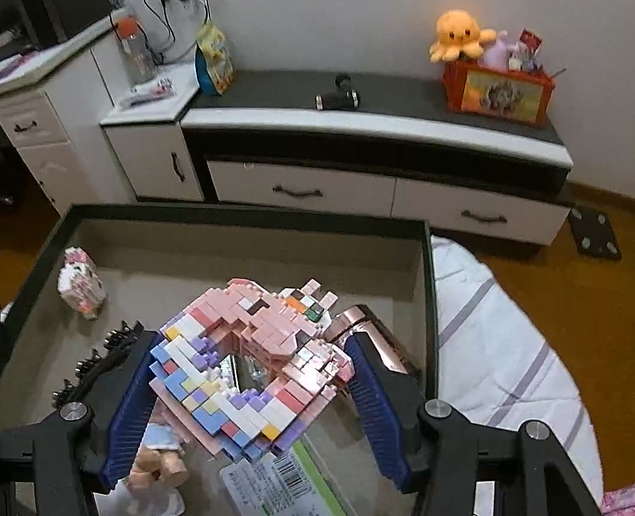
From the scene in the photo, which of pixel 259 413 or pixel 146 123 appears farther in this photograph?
pixel 146 123

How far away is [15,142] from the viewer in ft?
2.870

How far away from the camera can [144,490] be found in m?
0.143

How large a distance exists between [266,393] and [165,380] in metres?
0.027

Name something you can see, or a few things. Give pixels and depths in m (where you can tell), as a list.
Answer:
- small doll (159, 459): 0.153 m
- clear labelled case (296, 512)
- pastel brick model (254, 369)

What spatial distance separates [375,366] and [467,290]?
19.0 centimetres

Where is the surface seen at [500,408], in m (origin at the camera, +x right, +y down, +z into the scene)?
(0.124, 0.097, 0.206)

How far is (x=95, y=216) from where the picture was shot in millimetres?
260

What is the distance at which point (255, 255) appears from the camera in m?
0.274

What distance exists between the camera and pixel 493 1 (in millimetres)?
848

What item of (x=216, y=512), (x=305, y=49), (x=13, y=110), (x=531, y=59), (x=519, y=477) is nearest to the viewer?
(x=519, y=477)

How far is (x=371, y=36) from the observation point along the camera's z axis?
1.038m

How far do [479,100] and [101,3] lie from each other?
1.282 metres

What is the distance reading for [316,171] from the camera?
1.057 metres

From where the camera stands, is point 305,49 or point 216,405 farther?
point 305,49

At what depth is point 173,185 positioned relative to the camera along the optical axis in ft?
3.950

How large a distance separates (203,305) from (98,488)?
6.1cm

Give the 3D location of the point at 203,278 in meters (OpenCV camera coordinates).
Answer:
(-0.087, 0.016, 0.272)
